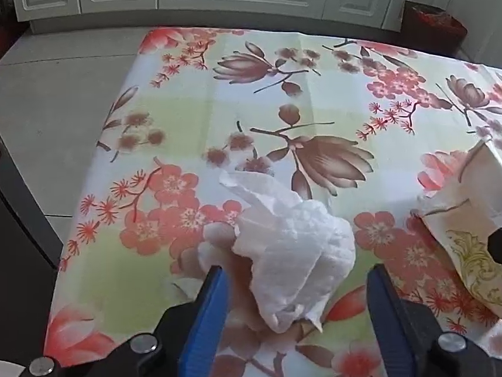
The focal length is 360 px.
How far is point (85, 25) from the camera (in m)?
1.356
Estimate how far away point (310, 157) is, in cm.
23.3
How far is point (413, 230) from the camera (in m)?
0.210
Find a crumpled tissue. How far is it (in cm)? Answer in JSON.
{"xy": [295, 252], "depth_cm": 14.0}
